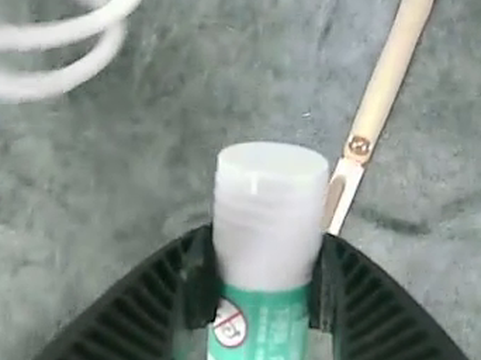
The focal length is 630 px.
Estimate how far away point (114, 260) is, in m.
0.28
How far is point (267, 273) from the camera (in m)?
0.12
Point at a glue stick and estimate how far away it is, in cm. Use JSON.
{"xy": [270, 184], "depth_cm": 11.4}
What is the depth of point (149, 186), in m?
0.27
